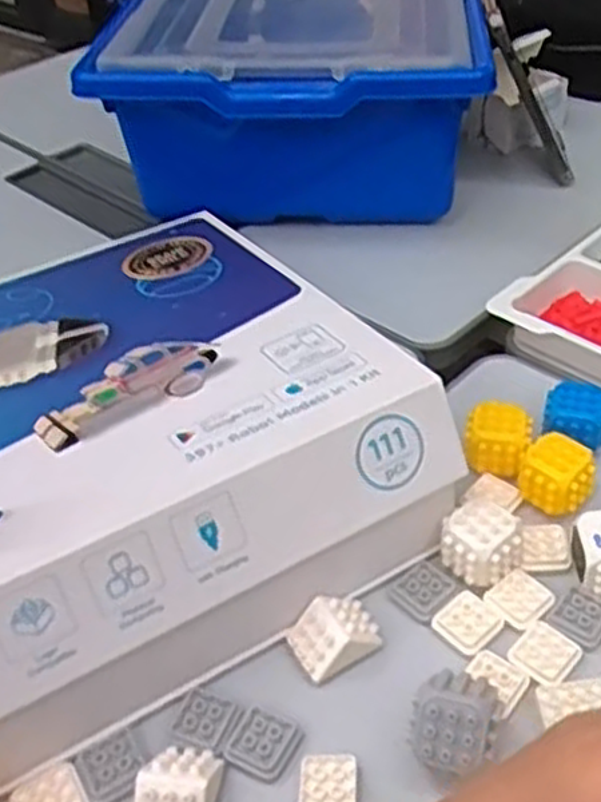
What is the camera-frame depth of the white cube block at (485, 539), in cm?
46.3
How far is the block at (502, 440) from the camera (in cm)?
51.6
